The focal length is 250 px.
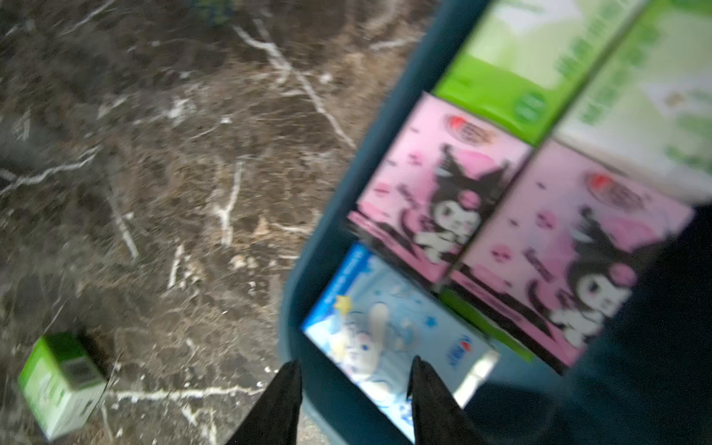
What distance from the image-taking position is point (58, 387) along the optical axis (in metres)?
0.224

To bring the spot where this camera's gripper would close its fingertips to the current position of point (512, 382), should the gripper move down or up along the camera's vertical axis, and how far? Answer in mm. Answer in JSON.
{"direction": "down", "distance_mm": 34}

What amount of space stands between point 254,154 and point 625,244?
0.235 meters

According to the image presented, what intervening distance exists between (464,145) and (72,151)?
0.425m

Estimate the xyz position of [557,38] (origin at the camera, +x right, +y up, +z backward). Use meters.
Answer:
(0.085, 0.073, -0.103)

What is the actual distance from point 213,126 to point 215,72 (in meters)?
0.050

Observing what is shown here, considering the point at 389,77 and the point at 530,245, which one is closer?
the point at 530,245

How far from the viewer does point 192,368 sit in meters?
0.220

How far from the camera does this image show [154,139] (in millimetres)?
256

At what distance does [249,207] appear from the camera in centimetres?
21.6

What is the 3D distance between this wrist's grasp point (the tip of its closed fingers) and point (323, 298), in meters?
0.040

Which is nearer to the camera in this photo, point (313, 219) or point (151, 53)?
point (313, 219)

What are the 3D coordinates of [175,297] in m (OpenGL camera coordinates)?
(-0.164, -0.060, -0.232)

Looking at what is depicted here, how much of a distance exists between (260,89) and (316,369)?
215mm

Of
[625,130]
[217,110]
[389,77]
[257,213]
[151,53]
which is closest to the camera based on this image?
[625,130]

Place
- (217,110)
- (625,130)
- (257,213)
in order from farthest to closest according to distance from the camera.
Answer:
(217,110), (257,213), (625,130)

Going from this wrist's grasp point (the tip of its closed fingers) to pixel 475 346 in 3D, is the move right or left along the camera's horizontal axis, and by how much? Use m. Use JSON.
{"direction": "right", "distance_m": 0.053}

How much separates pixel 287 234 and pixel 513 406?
0.183m

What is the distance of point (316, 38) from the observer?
0.686 ft

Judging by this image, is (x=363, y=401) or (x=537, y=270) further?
(x=363, y=401)

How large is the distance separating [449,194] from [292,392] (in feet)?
0.310

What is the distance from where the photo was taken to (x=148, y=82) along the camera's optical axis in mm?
265

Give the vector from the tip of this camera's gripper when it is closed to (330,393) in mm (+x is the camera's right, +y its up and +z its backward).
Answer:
(-12, -28, -33)

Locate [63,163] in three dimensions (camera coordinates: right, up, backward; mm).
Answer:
(-344, 73, -297)

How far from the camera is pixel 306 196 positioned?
20.1 centimetres

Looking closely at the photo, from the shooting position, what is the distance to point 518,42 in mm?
108

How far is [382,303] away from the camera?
119 mm
